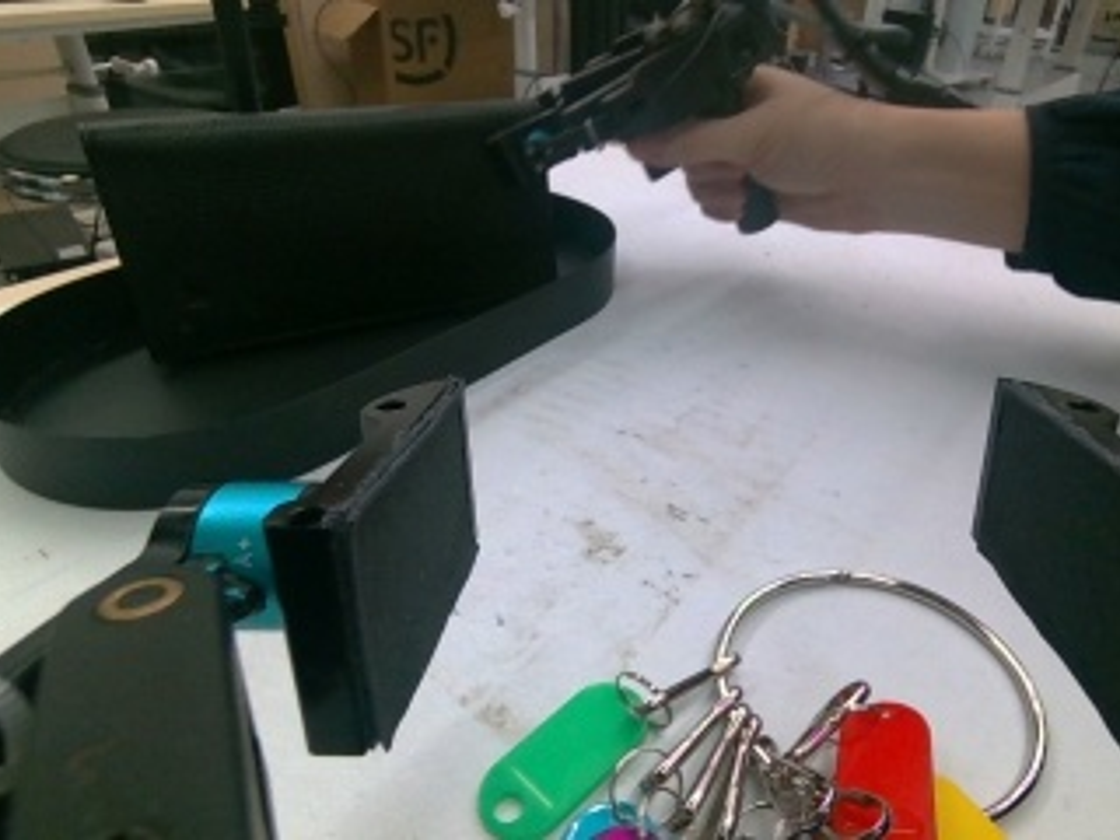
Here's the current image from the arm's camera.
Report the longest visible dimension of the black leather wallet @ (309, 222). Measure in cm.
17.5 centimeters
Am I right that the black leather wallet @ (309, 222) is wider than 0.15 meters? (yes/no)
no
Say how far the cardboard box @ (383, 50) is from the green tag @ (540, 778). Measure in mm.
2574 millimeters
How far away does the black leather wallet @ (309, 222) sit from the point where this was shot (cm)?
34.1 centimeters
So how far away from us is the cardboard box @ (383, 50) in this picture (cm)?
230.2 centimeters
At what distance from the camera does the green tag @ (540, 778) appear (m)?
0.180 meters
